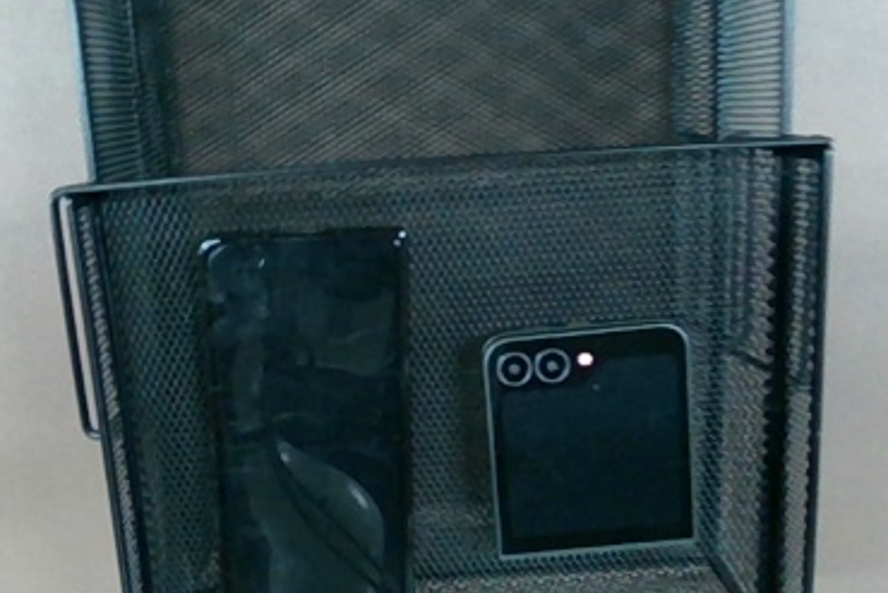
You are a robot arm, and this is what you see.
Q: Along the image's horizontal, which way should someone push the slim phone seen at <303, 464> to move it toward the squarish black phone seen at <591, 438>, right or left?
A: Right.
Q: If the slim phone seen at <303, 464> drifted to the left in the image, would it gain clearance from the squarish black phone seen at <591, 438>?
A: Yes.
